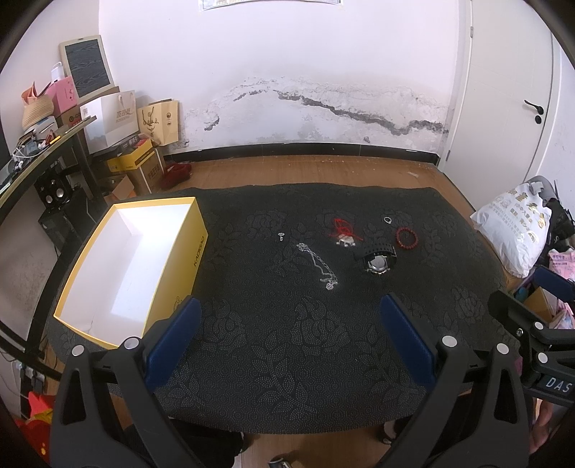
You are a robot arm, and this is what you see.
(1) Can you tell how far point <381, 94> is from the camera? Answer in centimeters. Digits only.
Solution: 132.5
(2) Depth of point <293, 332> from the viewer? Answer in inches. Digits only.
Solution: 13.0
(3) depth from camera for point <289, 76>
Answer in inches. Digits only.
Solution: 49.6
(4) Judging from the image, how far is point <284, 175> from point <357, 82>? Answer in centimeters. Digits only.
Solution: 89.8
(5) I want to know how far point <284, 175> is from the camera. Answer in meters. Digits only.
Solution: 1.489
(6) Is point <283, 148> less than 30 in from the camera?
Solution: No
